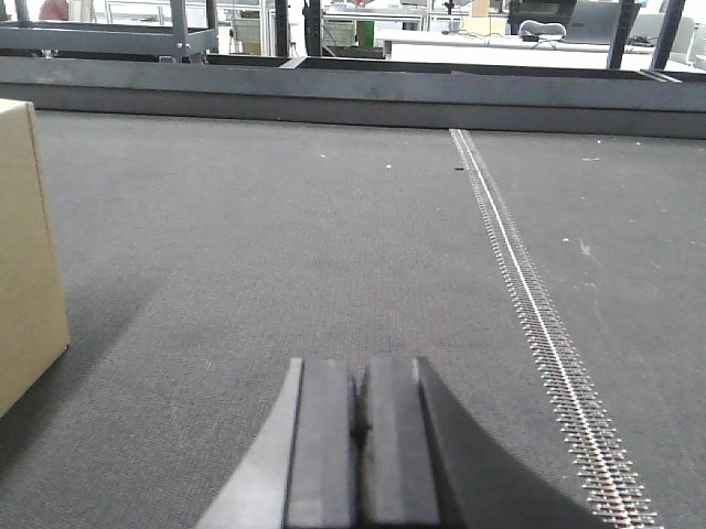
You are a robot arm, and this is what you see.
- How far does the camera sit from the metal lacing strip at (530,298), in inches?
- 16.3 in
- Checking: how far is the spot at pixel (434,225) from the spot at pixel (666,245), in inches?
- 8.2 in
- What is the direct line distance between the metal lacing strip at (530,298) and the spot at pixel (107,326), in inches?
- 12.0 in
- Camera-to-spot at pixel (591,132) range, in inches?
- 33.9 in
- please estimate depth for the spot at pixel (434,225)
Measure in inches.
- 21.1 in
- Determine the distance from the spot at pixel (354,270) to the spot at pixel (507,455). Measure in inches.
- 14.5 in
